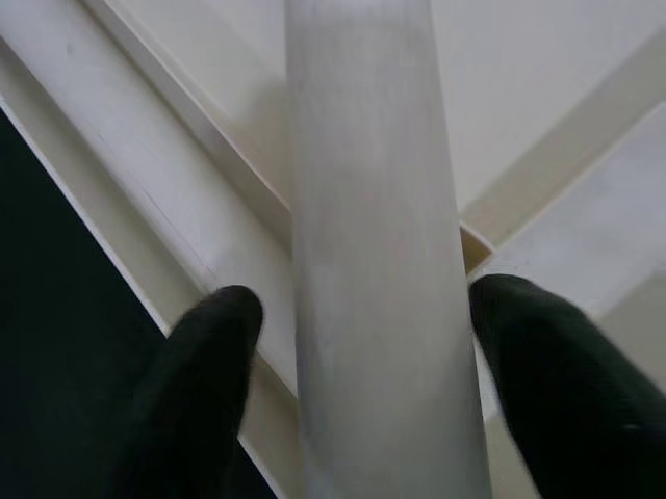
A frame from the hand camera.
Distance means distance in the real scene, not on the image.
How far would I have to move to get from the point at (328, 284) to the point at (231, 352) in a straight line?
Answer: 2.3 cm.
Which of the point at (328, 284) or the point at (584, 393) is the shorter distance from the camera?
(A) the point at (328, 284)
(B) the point at (584, 393)
Answer: B
Not the pixel distance, the real one: how far is the point at (424, 416) from the point at (233, 333)?
(A) 7.4 cm
(B) 3.9 cm
Answer: B
i need the depth for the point at (424, 416)
(A) 7.7 cm
(B) 11.0 cm
(C) 15.6 cm
Answer: A
I want to know how far the point at (233, 333) is from the camera.
(A) 13.9 cm
(B) 8.2 cm
Answer: B
Give me the range from the camera to the point at (207, 322).
(A) 8.0 cm
(B) 17.1 cm
Answer: A
Distance of the point at (231, 352) from the lens?
(A) 11.5 cm
(B) 7.8 cm
Answer: B
Compute the depth of the point at (404, 367) in camera coordinates.
(A) 1.8 cm
(B) 3.8 cm
(C) 7.9 cm
(D) 0.9 cm
Answer: C
